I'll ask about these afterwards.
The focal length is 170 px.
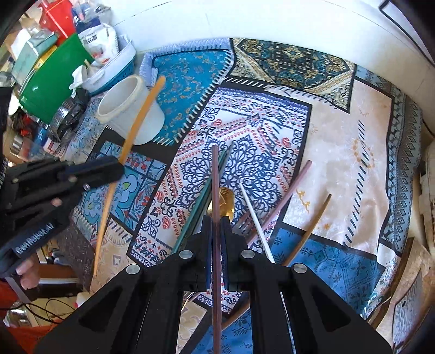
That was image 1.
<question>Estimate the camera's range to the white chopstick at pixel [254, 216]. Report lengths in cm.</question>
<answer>18.6 centimeters.</answer>
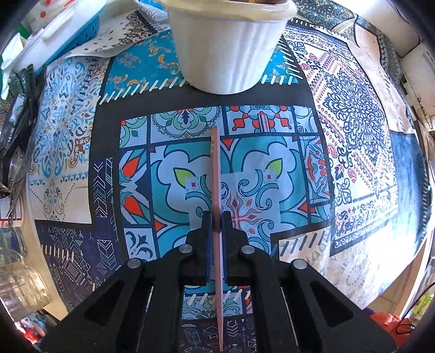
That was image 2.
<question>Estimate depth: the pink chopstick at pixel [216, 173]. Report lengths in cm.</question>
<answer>12.7 centimeters.</answer>
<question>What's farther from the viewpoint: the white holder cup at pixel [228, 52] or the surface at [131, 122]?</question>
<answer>The surface at [131, 122].</answer>
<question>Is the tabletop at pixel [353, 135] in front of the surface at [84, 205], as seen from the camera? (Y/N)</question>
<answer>N.</answer>
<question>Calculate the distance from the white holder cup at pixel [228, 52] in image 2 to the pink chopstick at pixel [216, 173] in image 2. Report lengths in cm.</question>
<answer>8.8 centimeters.</answer>
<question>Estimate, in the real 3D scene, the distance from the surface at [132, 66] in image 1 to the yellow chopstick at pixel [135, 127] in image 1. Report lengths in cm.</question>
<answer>37.9 centimeters.</answer>
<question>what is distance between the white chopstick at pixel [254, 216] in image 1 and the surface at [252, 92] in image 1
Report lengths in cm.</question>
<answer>20.3 centimeters.</answer>
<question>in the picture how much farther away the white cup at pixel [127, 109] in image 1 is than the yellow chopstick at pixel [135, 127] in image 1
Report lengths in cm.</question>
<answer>6.1 centimeters.</answer>
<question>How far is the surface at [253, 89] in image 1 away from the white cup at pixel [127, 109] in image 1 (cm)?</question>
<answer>20.6 centimeters.</answer>
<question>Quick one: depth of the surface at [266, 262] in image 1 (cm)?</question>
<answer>7.2 centimeters.</answer>
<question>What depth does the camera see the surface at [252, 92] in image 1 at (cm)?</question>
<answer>25.4 centimeters.</answer>
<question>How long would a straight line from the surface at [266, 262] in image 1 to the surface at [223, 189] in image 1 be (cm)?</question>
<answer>12.8 centimeters.</answer>
